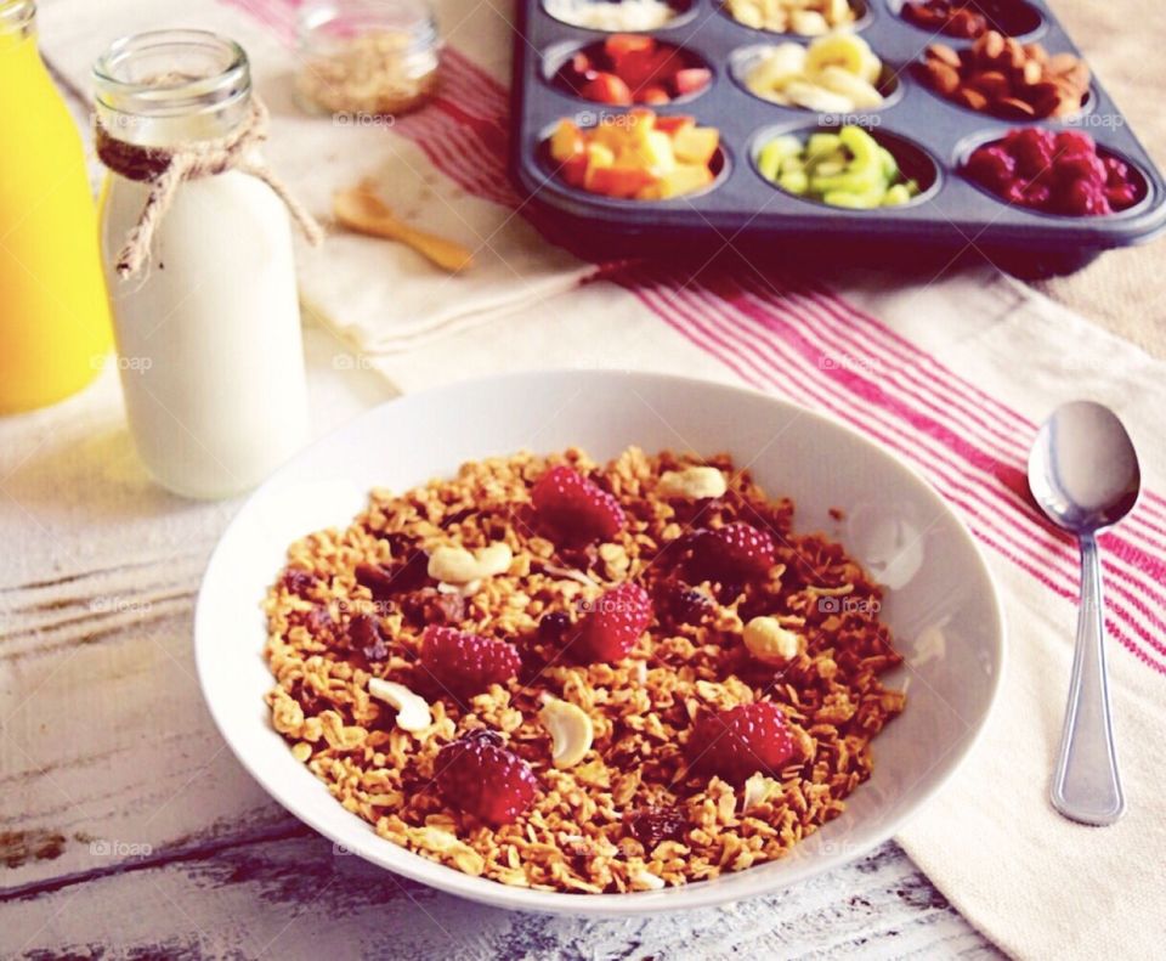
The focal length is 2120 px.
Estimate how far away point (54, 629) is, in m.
0.580
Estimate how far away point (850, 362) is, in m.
0.693
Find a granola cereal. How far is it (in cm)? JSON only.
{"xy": [581, 700], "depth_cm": 53.2}
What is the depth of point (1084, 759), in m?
0.543
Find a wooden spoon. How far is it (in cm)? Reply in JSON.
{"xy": [391, 229], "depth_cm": 73.7}
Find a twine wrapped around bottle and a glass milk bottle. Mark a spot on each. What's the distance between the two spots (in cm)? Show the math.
Twine wrapped around bottle: at (187, 169), depth ≈ 56.0 cm
Glass milk bottle: at (196, 267), depth ≈ 58.1 cm
Difference across the image ≈ 2.4 cm
Depth difference = 58.1 - 56.0 = 2.1 cm
Distance = √(difference across the image² + depth difference²) = √(2.4² + 2.1²) = 3.2 cm
